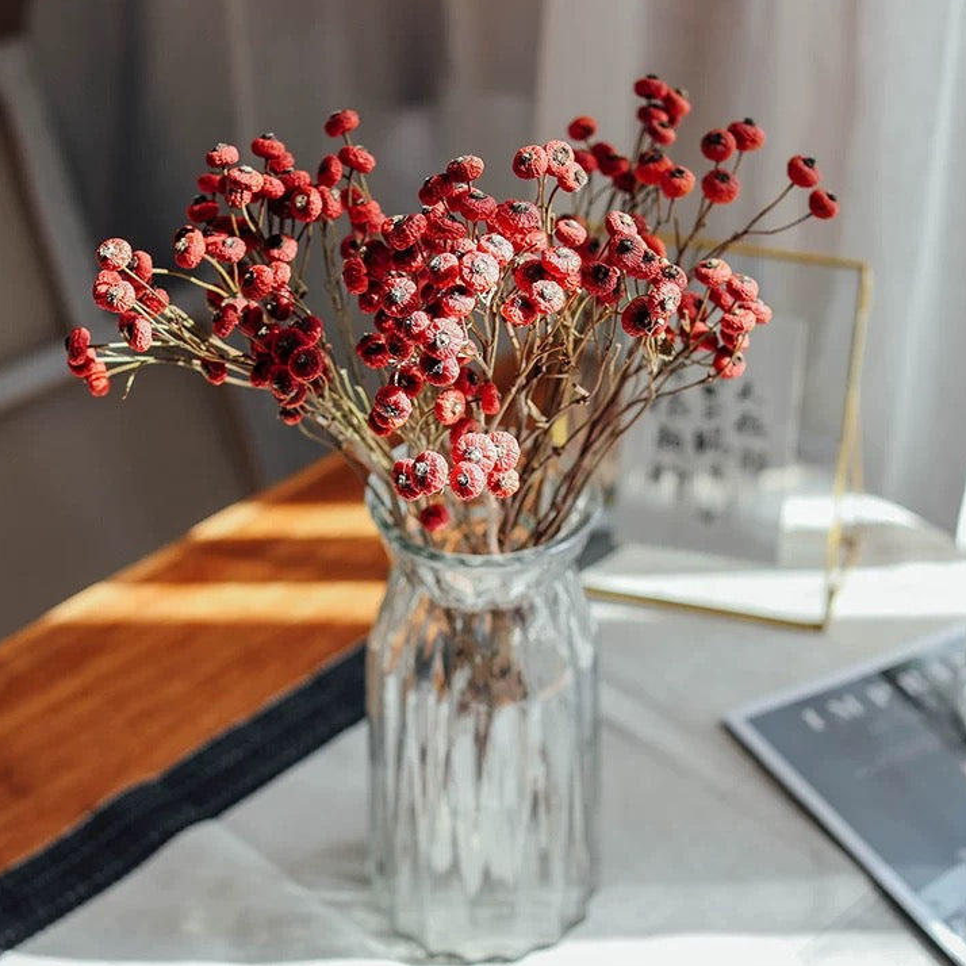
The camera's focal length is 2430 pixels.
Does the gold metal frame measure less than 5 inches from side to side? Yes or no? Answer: No
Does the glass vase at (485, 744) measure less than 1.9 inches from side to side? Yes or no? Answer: No
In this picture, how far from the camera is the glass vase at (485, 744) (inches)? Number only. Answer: 42.5
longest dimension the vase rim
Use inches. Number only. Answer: 3.4
